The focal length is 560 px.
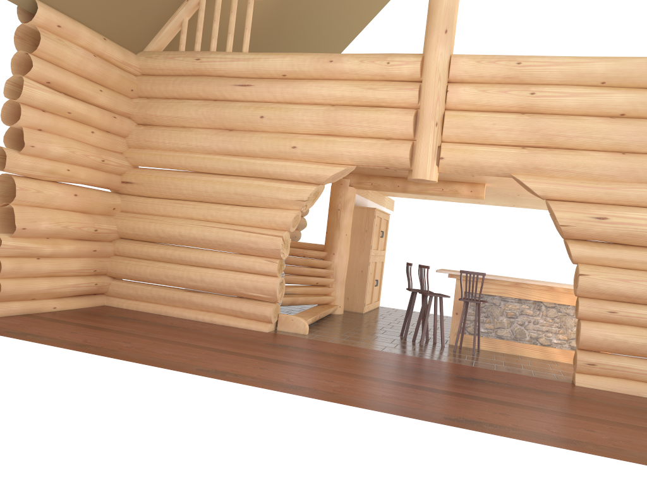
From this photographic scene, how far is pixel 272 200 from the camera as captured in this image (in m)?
9.02

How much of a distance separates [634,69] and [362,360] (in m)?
5.34

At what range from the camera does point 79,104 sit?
333 inches

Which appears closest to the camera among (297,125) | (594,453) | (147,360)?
(594,453)

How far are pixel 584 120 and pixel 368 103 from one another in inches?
122

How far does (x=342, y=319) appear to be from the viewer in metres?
11.3

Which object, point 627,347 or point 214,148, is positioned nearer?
point 627,347

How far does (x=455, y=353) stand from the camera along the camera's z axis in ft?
29.0

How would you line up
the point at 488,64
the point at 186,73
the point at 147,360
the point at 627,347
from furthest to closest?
1. the point at 186,73
2. the point at 488,64
3. the point at 627,347
4. the point at 147,360

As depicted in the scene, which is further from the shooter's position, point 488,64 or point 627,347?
point 488,64

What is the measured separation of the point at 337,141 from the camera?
866 centimetres

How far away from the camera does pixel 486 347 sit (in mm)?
9517

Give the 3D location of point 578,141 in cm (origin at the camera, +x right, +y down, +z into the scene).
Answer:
(350, -138, 769)

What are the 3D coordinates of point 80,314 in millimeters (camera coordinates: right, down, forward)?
(-3703, 1103, 8542)

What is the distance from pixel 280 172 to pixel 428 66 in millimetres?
2755

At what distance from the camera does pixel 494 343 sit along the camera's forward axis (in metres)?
9.48

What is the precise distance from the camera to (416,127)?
8432mm

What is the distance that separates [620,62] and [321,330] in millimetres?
6010

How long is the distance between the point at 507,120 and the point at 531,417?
4.17 meters

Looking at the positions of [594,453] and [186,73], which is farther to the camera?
[186,73]

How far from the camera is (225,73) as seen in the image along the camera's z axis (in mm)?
9361

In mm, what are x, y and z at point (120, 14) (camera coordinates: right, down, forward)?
(-3209, -3610, 8880)

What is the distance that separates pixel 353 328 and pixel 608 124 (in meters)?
5.31
